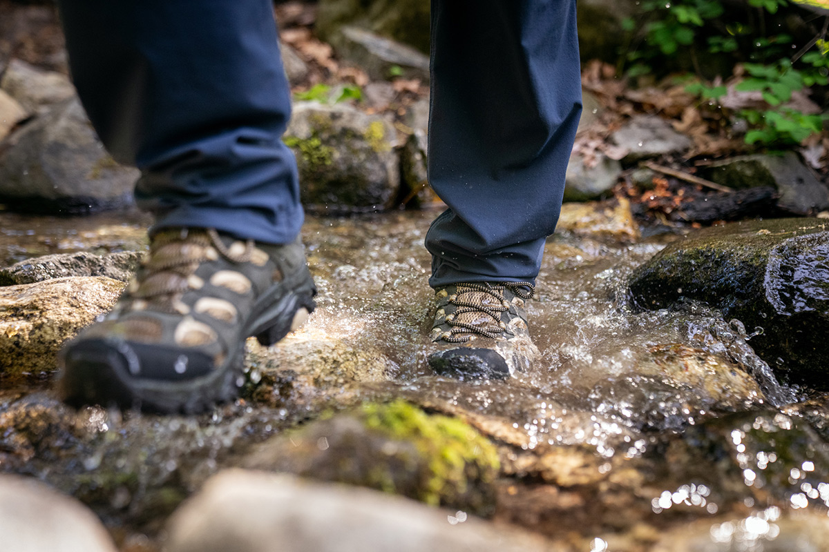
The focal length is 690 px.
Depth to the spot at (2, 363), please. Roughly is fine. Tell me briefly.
69 cm, roughly.

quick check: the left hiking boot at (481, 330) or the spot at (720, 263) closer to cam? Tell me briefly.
Going with the left hiking boot at (481, 330).

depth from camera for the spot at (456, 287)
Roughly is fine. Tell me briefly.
Depth: 79 cm.

